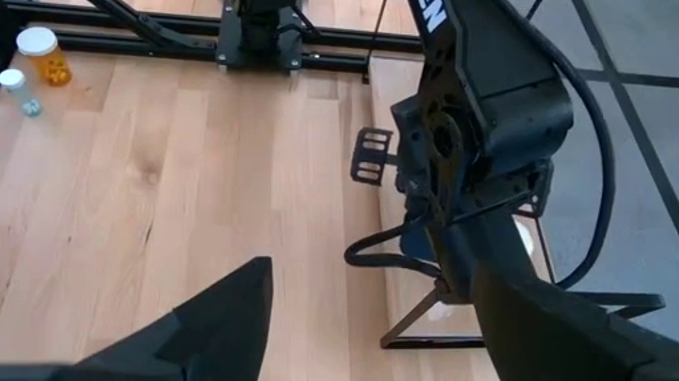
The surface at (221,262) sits 0.503 metres from the camera.
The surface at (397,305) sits 0.464 metres from the camera.
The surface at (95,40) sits 0.620 metres from the camera.
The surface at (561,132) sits 0.246 metres from the camera.
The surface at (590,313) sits 0.073 metres from the camera.
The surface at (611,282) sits 1.530 metres from the camera.
